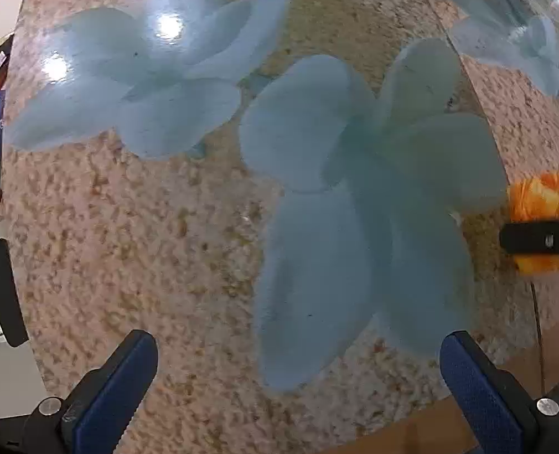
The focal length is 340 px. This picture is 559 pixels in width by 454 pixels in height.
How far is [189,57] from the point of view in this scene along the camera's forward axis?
0.179 meters

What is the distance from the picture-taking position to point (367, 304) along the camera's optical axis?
0.173 metres

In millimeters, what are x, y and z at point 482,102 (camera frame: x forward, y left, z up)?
(201, -144, 91)

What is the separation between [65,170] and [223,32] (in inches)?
4.86

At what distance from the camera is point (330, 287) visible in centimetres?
17.2

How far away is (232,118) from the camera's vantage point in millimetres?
177

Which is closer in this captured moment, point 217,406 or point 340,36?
point 217,406

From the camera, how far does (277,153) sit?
17.7cm

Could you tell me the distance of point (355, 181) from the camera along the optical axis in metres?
0.181

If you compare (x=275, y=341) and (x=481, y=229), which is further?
(x=481, y=229)

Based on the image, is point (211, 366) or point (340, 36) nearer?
point (211, 366)

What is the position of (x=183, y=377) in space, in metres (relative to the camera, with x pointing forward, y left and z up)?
(0.157, 0.050, -0.076)

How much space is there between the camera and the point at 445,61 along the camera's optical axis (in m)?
0.201

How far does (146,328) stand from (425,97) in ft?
0.702

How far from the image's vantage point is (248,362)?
0.162m

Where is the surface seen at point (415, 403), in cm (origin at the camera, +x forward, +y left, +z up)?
(16.9, -7.9, -10.4)

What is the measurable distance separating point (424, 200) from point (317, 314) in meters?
0.090

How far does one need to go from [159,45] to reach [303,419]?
23.1 centimetres

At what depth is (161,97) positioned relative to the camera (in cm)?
17.4

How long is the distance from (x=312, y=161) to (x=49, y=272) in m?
0.158

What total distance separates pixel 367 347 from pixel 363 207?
0.248 ft
